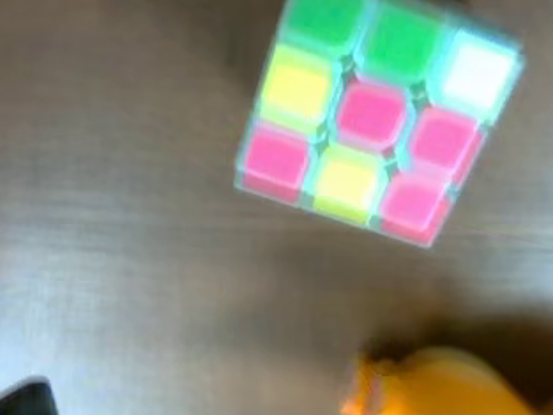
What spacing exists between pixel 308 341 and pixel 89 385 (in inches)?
4.24

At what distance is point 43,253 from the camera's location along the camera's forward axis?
0.799 ft

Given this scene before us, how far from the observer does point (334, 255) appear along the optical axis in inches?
8.93

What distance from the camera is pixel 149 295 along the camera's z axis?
0.813 feet

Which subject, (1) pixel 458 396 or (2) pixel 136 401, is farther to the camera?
(2) pixel 136 401

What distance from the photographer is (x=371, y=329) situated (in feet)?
0.79

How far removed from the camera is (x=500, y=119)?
7.56 inches

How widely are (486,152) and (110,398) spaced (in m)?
0.20

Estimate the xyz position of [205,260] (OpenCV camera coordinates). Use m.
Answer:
(-0.028, 0.021, 0.236)

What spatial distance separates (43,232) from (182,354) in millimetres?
79

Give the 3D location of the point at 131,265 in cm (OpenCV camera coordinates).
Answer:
(-5.8, 2.4, 24.1)

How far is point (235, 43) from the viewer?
192mm

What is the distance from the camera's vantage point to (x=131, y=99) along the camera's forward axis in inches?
8.14

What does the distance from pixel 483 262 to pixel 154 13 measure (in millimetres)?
150

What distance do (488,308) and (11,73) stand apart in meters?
0.20

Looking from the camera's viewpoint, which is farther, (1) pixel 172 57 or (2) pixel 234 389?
(2) pixel 234 389

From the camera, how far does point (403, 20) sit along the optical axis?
0.476ft

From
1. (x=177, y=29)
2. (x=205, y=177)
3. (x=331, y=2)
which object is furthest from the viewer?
(x=205, y=177)

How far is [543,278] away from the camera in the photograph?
21.9 cm

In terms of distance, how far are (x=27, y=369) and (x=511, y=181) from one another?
230 millimetres

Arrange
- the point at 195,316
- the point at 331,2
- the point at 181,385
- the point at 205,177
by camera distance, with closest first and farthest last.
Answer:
the point at 331,2
the point at 205,177
the point at 195,316
the point at 181,385

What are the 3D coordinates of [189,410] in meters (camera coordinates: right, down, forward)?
(-0.040, 0.097, 0.278)
